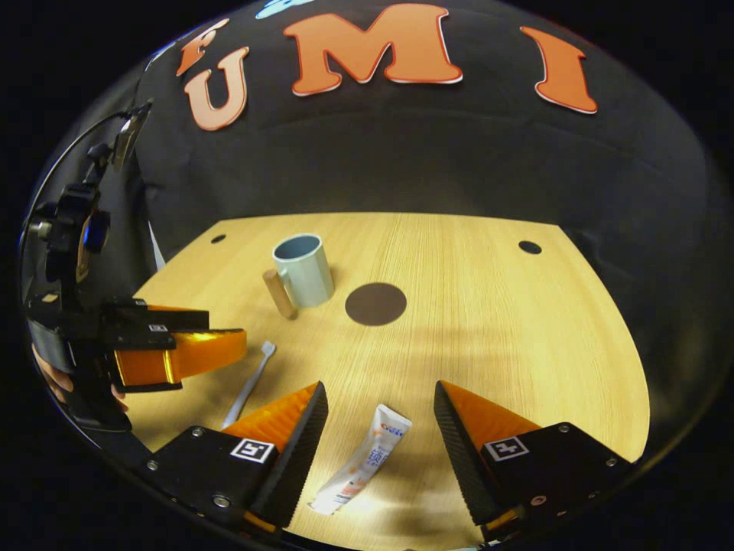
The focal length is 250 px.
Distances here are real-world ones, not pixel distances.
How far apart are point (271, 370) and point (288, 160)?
0.551 m

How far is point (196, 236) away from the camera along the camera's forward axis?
2.483 feet

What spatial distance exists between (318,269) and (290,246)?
0.071 m

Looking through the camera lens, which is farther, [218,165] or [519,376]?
[218,165]

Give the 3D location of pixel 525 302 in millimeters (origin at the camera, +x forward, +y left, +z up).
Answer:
(318, -246, -46)

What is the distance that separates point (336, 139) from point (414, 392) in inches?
22.40

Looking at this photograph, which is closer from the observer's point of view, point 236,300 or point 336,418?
point 336,418

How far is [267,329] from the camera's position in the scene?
1.096ft

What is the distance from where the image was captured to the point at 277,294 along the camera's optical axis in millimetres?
302

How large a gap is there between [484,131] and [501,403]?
1.759 feet

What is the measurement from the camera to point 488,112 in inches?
13.17

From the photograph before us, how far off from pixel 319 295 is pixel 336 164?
380mm

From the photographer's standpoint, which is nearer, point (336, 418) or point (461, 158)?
point (336, 418)

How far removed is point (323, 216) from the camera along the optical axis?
2.123ft

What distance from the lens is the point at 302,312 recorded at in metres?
0.357

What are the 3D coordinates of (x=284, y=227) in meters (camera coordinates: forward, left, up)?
(0.625, 0.224, 0.148)

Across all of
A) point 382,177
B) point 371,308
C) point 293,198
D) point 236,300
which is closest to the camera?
point 371,308

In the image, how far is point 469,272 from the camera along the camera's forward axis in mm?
394

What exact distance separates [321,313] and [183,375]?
228mm

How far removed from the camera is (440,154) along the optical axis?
17.78 inches

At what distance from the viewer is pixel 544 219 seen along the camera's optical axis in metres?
0.490

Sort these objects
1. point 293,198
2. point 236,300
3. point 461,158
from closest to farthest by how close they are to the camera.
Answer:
1. point 236,300
2. point 461,158
3. point 293,198

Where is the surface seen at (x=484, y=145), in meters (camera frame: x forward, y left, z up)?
(0.400, -0.243, 0.316)
